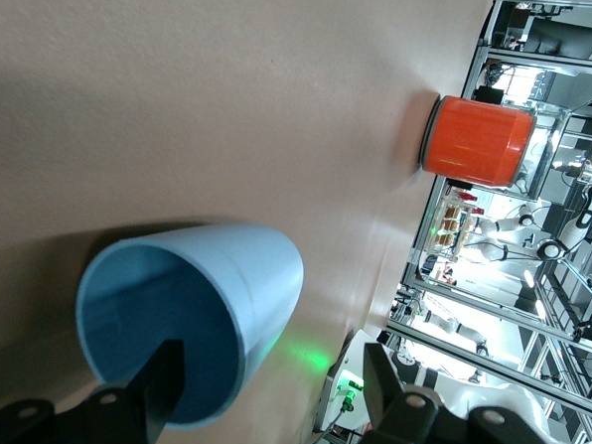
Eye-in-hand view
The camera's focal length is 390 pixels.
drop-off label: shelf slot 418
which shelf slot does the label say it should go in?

slot 418

Range to the spot at 198,136? Roughly is fine.

roughly 19 cm

Is distance camera to the cup seen at 225,280 smaller than 10 cm? Answer yes or no.

no

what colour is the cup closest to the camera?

it's light blue.

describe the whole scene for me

the view is turned sideways, with a light blue cup close to the camera and an orange-red one further off on a smooth beige-brown surface. dark gripper fingers poke in along the bottom, and there's a green glow on the table near them. on the right there are metal frames and white robot arms in a bright room.

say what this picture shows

a light blue cup and an orange-red cup on a plain tabletop, with dark gripper fingers at the bottom edge and robot arms in the background.

